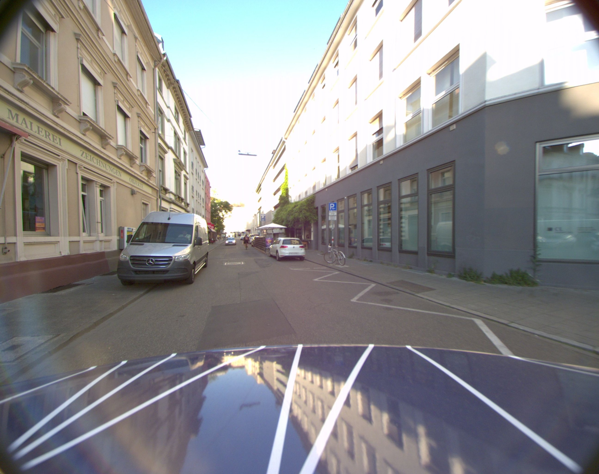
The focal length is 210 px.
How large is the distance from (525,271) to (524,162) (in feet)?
9.53

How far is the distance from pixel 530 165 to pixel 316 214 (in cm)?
1407

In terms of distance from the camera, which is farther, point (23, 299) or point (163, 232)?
point (163, 232)

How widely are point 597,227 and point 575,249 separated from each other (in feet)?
2.17

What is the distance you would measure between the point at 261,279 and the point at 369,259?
241 inches

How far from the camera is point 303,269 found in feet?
33.9

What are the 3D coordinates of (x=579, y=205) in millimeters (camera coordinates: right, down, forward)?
(7244, -888, 5464)

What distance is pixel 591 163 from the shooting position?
5.32 meters

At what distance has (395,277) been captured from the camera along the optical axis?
26.2ft

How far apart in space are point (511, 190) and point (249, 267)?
1059 centimetres

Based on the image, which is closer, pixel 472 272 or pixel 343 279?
pixel 472 272

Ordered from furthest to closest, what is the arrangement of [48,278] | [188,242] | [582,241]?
[188,242] > [48,278] > [582,241]

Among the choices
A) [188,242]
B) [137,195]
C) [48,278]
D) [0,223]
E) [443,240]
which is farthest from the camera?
[137,195]

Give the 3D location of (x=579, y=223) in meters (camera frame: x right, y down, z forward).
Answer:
(7.23, -0.41, 5.47)

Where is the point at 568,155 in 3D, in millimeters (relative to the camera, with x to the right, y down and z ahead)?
(7050, -2208, 5540)

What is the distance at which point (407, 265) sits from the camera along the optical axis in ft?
28.9

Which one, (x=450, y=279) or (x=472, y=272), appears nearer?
(x=472, y=272)

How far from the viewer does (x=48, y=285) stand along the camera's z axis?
5.77m

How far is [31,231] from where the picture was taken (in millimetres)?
6193

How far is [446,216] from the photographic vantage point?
299 inches

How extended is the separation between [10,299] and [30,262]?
48.1 inches

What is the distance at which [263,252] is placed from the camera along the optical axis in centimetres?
1951

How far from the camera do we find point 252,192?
75756mm
